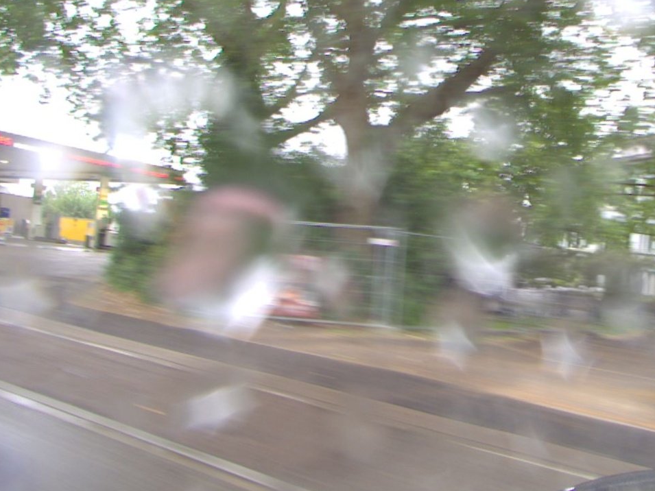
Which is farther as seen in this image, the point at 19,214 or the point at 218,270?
the point at 19,214

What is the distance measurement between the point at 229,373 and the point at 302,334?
163 inches

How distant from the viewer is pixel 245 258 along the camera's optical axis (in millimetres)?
13155

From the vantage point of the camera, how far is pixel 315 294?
43.5 feet

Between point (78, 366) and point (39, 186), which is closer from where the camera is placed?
point (78, 366)

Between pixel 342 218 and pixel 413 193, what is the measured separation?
1.84 m

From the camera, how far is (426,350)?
1124 centimetres

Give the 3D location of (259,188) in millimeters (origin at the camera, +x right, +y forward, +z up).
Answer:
(-1530, 16133, 1250)

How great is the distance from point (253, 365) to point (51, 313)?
5156 mm

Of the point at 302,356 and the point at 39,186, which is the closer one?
the point at 302,356

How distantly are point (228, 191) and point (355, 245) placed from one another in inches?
114

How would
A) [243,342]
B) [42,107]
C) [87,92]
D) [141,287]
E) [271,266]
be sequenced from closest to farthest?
1. [243,342]
2. [271,266]
3. [141,287]
4. [42,107]
5. [87,92]

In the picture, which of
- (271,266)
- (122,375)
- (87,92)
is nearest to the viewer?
(122,375)

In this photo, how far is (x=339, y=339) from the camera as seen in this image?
11.7 m

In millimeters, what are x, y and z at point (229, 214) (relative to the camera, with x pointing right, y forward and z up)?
(-2008, 14507, 610)

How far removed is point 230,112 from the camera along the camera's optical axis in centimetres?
2360

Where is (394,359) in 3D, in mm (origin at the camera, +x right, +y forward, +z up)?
(999, 9839, -1616)

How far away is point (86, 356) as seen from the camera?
346 inches

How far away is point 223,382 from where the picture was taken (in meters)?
7.85

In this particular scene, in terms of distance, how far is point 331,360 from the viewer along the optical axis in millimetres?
9712

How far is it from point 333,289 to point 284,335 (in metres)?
2.27

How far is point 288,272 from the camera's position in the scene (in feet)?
48.6

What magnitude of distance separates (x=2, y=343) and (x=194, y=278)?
237 inches
